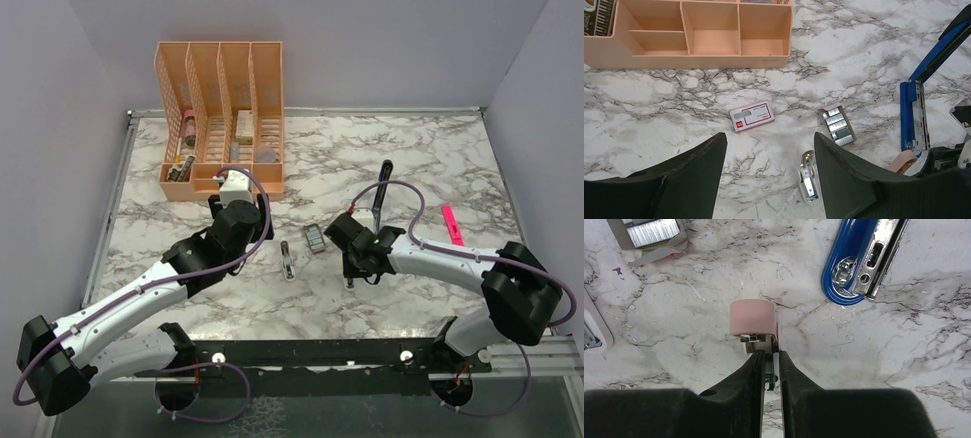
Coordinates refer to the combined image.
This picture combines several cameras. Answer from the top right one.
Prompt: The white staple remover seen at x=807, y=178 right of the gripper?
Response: Yes

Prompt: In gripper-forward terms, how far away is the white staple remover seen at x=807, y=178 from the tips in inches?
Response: 1.4 inches or so.

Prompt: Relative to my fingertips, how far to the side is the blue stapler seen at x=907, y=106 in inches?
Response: My estimate is 10.1 inches right.

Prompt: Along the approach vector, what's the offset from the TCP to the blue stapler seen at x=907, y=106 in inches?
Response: That'd be 6.7 inches.

